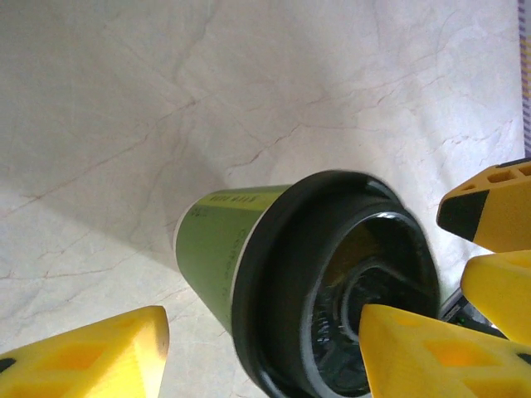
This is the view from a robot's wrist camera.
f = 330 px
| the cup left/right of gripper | Left. |
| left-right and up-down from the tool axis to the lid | Right by 2.1 cm, up by 0.7 cm. |
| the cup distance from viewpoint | 12.5 cm. |
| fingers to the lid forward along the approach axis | 0.9 cm. |
